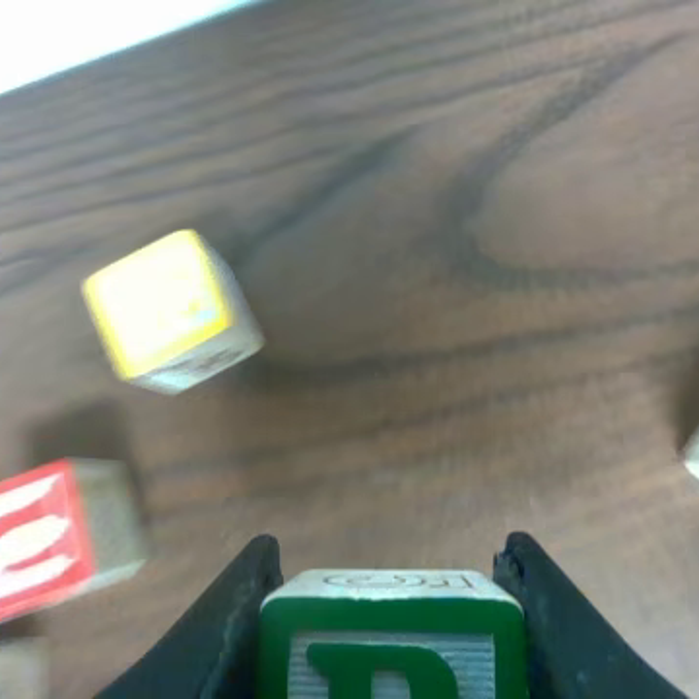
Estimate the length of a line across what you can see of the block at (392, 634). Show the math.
True size ≈ 2.9 cm
Edges: (261, 634), (523, 634)
Size in the image = 523 - 261 = 262 px
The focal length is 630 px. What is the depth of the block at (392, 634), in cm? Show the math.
Depth = focal length · true size / size in the image = 630 · 2.9 / 262 = 7.0 cm
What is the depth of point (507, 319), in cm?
18.2
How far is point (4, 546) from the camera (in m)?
0.148
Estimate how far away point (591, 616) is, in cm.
6.9
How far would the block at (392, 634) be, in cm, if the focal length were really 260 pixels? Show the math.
Depth = focal length · true size / size in the image = 260 · 2.9 / 262 = 2.9 cm
